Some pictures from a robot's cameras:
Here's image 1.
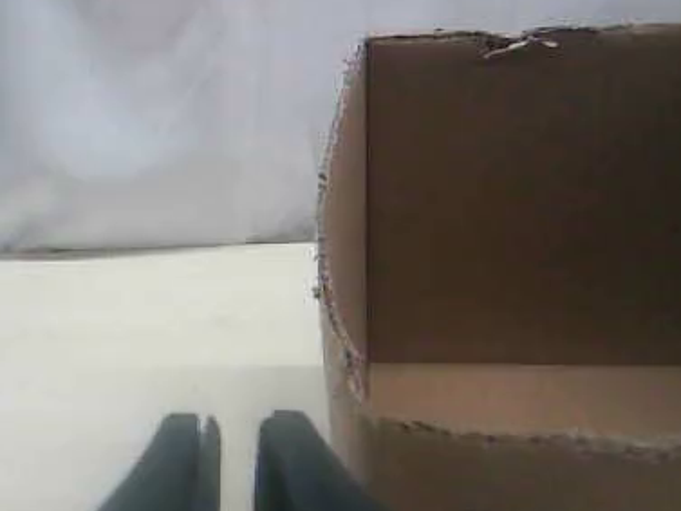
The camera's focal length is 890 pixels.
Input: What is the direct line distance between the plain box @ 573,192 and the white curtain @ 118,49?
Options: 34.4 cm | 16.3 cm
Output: 34.4 cm
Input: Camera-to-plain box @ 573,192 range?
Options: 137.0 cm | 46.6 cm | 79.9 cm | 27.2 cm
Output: 46.6 cm
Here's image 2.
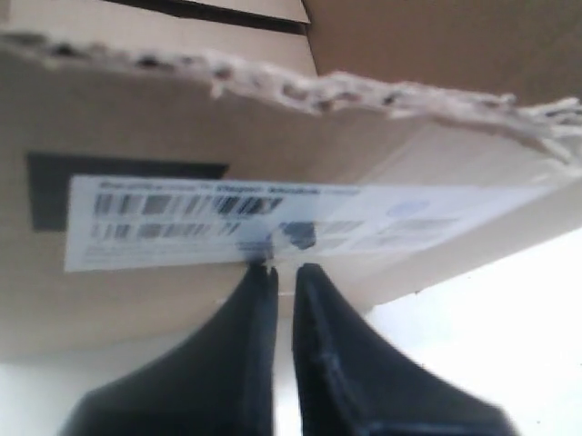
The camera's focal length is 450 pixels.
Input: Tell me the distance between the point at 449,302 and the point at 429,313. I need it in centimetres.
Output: 2.0 cm.
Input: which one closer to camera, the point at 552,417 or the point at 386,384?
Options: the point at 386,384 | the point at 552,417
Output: the point at 386,384
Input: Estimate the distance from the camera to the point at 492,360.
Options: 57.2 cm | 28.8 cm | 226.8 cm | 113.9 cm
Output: 28.8 cm
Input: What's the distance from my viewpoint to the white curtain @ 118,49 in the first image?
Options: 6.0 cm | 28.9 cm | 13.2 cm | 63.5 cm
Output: 63.5 cm
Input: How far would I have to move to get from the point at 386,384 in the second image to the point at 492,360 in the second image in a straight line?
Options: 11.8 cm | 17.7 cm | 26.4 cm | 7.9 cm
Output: 26.4 cm
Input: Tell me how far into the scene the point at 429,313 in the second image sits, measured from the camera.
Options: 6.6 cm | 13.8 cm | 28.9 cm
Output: 28.9 cm
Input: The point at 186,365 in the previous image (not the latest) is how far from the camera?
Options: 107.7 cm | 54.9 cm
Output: 54.9 cm
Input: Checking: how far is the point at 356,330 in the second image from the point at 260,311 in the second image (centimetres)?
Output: 2.0 cm.
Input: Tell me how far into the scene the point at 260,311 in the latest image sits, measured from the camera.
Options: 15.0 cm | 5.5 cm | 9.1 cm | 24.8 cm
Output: 9.1 cm
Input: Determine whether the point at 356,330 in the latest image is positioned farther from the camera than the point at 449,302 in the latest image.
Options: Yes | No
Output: No
